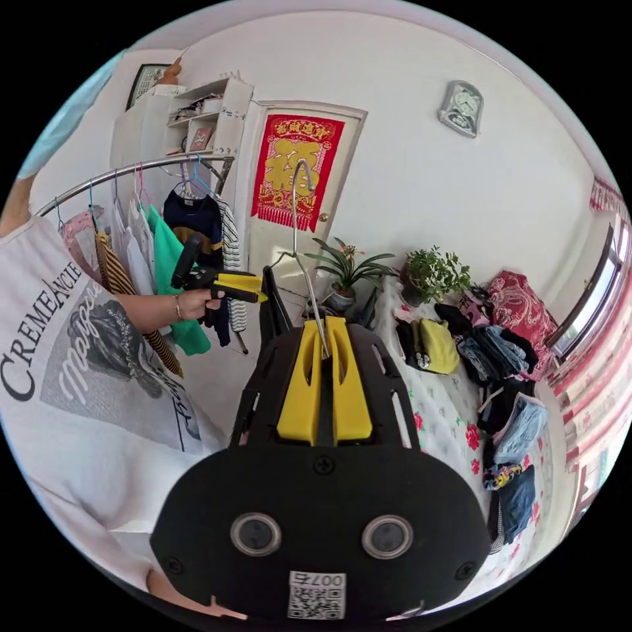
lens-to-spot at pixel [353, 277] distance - 126.1 cm
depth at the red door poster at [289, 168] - 100.8 cm
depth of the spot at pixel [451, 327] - 108.1 cm
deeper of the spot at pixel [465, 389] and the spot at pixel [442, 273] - The spot at pixel [442, 273]
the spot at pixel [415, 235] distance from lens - 113.0 cm
